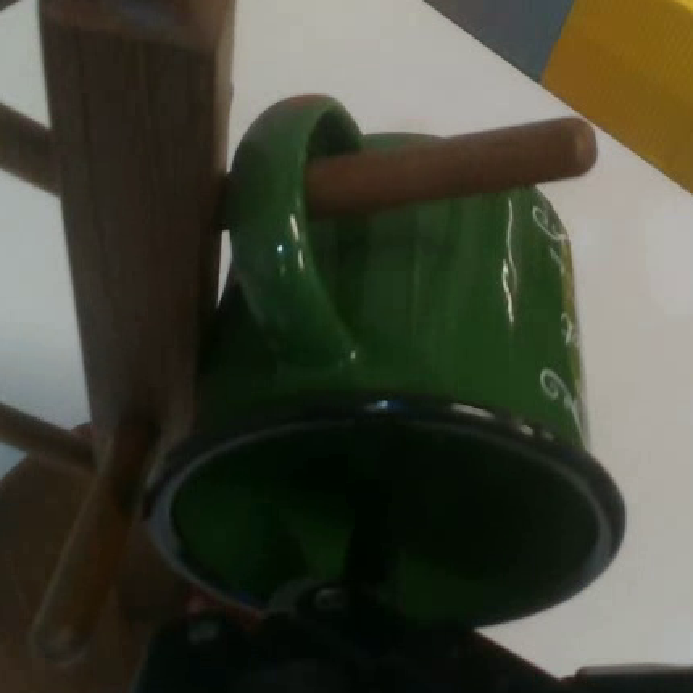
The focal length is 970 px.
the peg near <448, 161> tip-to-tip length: 4 centimetres
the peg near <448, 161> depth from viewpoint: 15 centimetres
